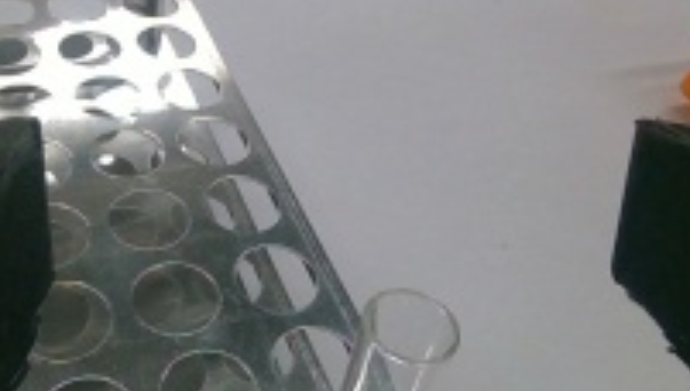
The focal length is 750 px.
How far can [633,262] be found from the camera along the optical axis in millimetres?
104

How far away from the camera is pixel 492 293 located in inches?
11.06

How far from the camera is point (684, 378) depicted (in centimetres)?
27.3

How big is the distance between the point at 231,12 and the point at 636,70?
220 mm

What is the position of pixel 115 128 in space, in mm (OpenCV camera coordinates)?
(-61, -18, 191)

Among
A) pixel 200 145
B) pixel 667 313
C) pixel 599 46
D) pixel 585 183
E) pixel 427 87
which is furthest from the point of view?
pixel 599 46

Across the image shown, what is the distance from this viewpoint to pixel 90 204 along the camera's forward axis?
6.72 inches

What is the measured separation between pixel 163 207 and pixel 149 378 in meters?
0.046

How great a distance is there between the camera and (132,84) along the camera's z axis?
0.205 meters

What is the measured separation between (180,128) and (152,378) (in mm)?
75

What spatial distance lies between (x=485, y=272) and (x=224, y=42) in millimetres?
166

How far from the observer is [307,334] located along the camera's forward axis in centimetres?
16.1

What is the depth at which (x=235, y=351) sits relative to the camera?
0.153 m

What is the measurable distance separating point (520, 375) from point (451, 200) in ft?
0.264

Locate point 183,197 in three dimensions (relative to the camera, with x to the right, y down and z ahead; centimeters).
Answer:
(-4.0, 0.0, 17.9)

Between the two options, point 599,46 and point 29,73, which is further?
point 599,46

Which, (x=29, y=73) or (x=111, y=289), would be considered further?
(x=29, y=73)

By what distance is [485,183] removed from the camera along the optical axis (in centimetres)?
32.4

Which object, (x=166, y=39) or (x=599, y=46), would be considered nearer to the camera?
(x=166, y=39)

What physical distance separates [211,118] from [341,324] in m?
0.072

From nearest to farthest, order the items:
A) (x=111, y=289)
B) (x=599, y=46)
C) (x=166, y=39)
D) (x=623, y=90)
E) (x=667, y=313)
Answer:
(x=667, y=313) < (x=111, y=289) < (x=166, y=39) < (x=623, y=90) < (x=599, y=46)

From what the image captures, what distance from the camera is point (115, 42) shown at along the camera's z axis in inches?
8.56

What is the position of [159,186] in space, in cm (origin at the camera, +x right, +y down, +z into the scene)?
(-4.6, -0.2, 18.0)
